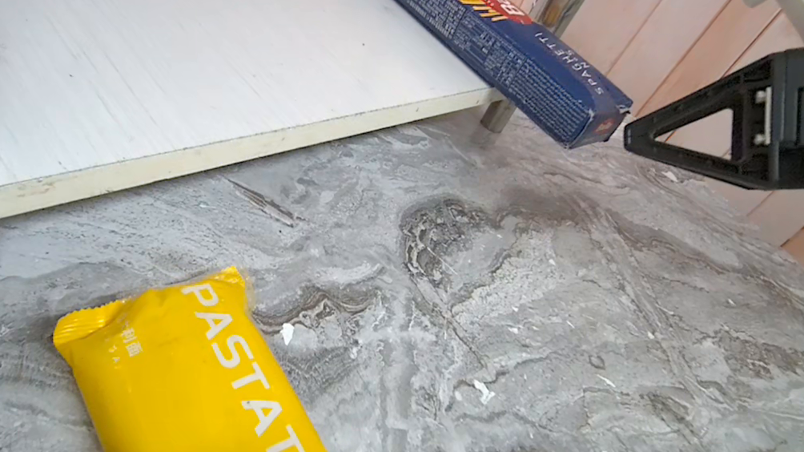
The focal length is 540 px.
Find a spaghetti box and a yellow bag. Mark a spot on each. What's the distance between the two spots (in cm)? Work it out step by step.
Spaghetti box: at (540, 74), depth ≈ 39.9 cm
Yellow bag: at (203, 427), depth ≈ 20.8 cm
Gap in the image plane ≈ 27.4 cm
Depth gap = 39.9 − 20.8 = 19.1 cm
Distance = √(gap in the image plane² + depth gap²) = √(27.4² + 19.1²) = 33.4 cm
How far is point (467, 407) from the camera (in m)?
0.298
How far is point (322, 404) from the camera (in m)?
0.268
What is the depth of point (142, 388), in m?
0.213
